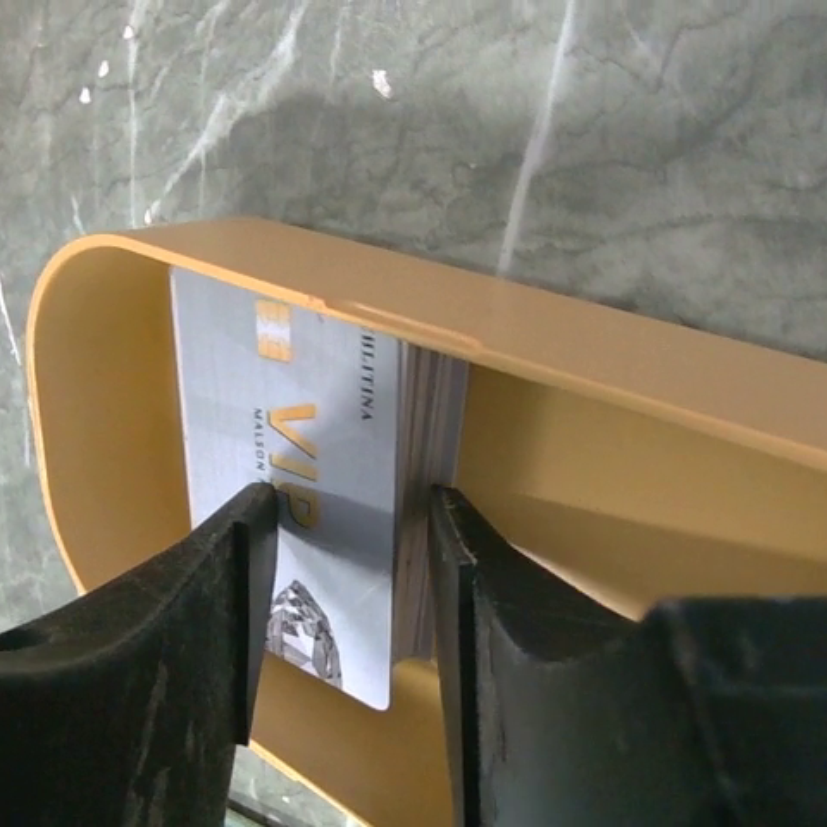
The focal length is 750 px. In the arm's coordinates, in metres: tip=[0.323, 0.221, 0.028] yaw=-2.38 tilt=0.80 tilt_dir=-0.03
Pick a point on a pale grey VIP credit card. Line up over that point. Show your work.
Pale grey VIP credit card: at (290, 374)
Where the gripper would land: (353, 503)
Gap right in the image ~ -0.004 m
Gap up in the image ~ 0.029 m
Image right, in the arm's axes = (cos(yaw), sin(yaw)) = (cos(-2.38), sin(-2.38)) = (-0.724, -0.690)
Image up, in the arm's axes = (-sin(yaw), cos(yaw)) = (0.690, -0.724)
Move = gap right * image right + gap up * image up = -0.004 * (-0.724, -0.690) + 0.029 * (0.690, -0.724) = (0.023, -0.018) m
Goal = tip + move = (0.323, 0.221) + (0.023, -0.018) = (0.346, 0.203) m
Distance to move = sqrt(0.023**2 + (-0.018)**2) = 0.029 m
Lined up to begin with (within 0.02 m)? 0.029 >= 0.02, so no
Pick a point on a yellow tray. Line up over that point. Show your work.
Yellow tray: at (695, 464)
Where the gripper would land: (353, 503)
Gap right in the image ~ 0.059 m
Gap up in the image ~ 0.017 m
Image right, in the arm's axes = (cos(yaw), sin(yaw)) = (cos(-2.38), sin(-2.38)) = (-0.724, -0.690)
Image up, in the arm's axes = (-sin(yaw), cos(yaw)) = (0.690, -0.724)
Move = gap right * image right + gap up * image up = 0.059 * (-0.724, -0.690) + 0.017 * (0.690, -0.724) = (-0.031, -0.053) m
Goal = tip + move = (0.323, 0.221) + (-0.031, -0.053) = (0.292, 0.168) m
Distance to move = sqrt((-0.031)**2 + (-0.053)**2) = 0.061 m
Lined up to begin with (within 0.02 m)? 0.061 >= 0.02, so no
